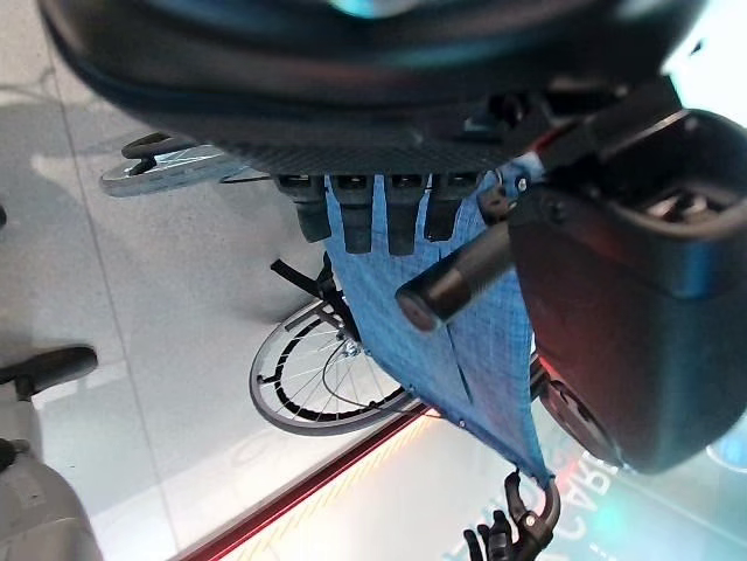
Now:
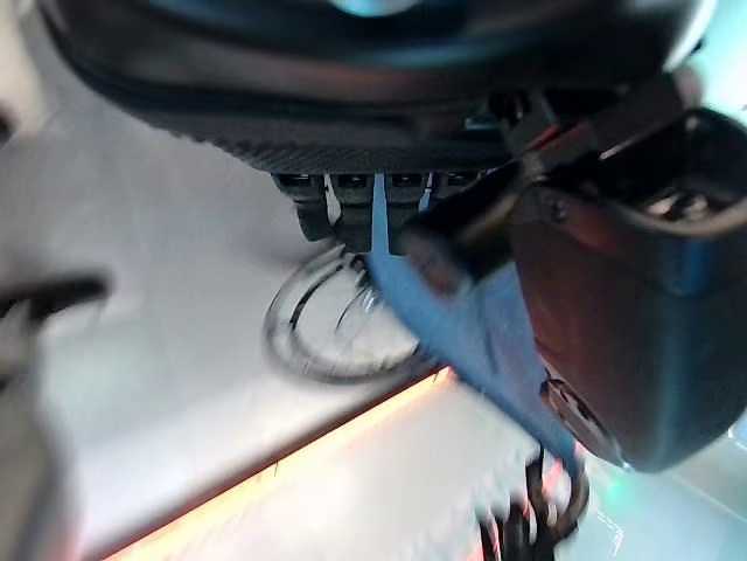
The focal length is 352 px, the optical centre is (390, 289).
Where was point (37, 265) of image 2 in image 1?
[20, 348]
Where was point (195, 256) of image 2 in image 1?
[178, 321]
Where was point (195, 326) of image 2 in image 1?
[178, 389]
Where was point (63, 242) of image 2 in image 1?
[51, 321]
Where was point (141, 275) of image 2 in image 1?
[126, 344]
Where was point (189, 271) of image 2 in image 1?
[172, 336]
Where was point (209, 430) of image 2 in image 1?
[194, 495]
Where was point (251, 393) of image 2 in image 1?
[236, 450]
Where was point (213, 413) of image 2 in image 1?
[197, 476]
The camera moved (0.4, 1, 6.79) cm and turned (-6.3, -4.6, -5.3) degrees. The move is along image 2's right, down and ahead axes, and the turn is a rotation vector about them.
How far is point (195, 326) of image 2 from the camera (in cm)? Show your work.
Same point in image 1: (178, 389)
Lens distortion: small
With the camera's turn undone = (178, 389) rotated by (6.3, 4.6, 5.3) degrees = (213, 328)
Shift in x = 213 − 195 = 18 px
Pixels from centre = 213 − 390 = -177 px
Depth = (focal length × move right − pixels from centre × move ahead) / shift = (352 × 0.4 − (-177) × 6.79) / 18 = (140.8 − (-1201.83)) / 18 = 1342.63 / 18 = 74.6 cm
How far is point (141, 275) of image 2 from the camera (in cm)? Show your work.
Same point in image 1: (126, 344)
Lens distortion: small
With the camera's turn undone = (126, 344) rotated by (6.3, 4.6, 5.3) degrees = (167, 281)
Shift in x = 167 − 141 = 26 px
Pixels from centre = 167 − 390 = -223 px
Depth = (focal length × move right − pixels from centre × move ahead) / shift = (352 × 0.4 − (-223) × 6.79) / 26 = (140.8 − (-1514.17)) / 26 = 1654.97 / 26 = 63.7 cm
